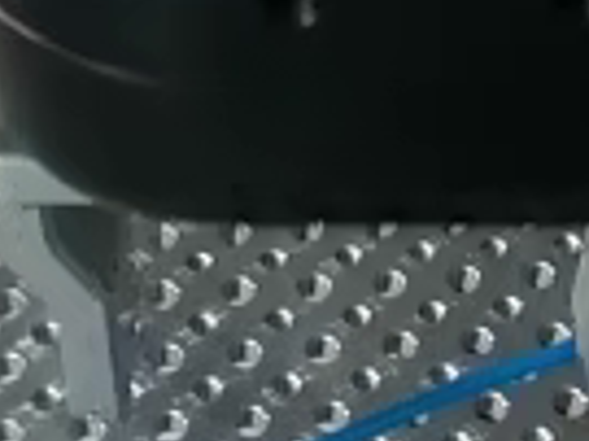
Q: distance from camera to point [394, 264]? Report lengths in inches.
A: 14.0
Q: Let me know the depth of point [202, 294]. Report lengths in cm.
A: 34.6
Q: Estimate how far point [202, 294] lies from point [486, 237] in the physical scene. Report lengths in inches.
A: 3.1
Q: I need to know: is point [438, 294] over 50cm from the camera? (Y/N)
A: N
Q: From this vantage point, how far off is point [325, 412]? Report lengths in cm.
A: 32.8
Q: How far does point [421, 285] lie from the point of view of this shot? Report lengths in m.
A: 0.351
